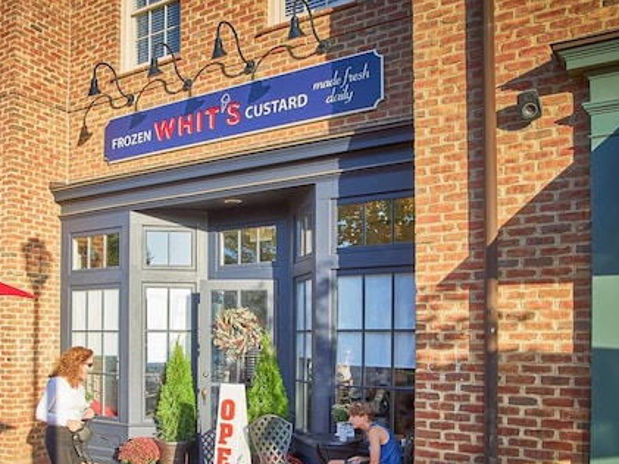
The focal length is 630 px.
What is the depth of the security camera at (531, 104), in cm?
452.7
